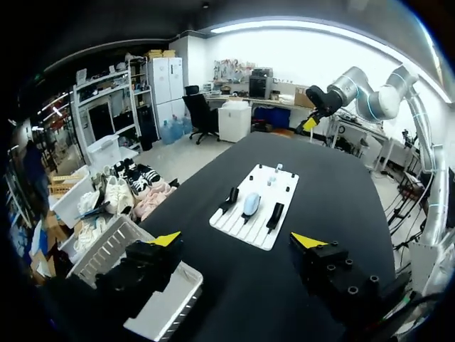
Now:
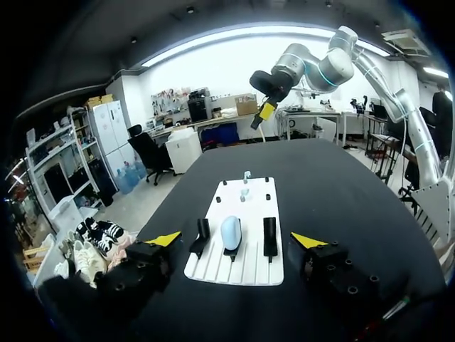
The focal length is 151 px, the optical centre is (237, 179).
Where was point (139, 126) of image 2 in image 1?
[197, 87]
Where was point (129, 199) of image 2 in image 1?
[167, 150]
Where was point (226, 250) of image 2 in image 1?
[243, 214]
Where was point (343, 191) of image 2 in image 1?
[347, 210]
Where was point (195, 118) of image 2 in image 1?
[252, 94]
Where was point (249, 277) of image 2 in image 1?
[250, 237]
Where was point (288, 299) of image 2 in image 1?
[267, 262]
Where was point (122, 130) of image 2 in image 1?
[178, 85]
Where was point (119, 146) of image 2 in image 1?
[172, 99]
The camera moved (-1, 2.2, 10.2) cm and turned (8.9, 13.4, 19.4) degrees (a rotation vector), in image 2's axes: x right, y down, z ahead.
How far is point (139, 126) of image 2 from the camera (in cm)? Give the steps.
Same point in image 1: (197, 87)
Lens distortion: too large to triangulate
Depth by eye ~ 178.6 cm
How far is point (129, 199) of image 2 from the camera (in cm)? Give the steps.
Same point in image 1: (167, 150)
Lens distortion: too large to triangulate
Depth by eye ~ 207.7 cm
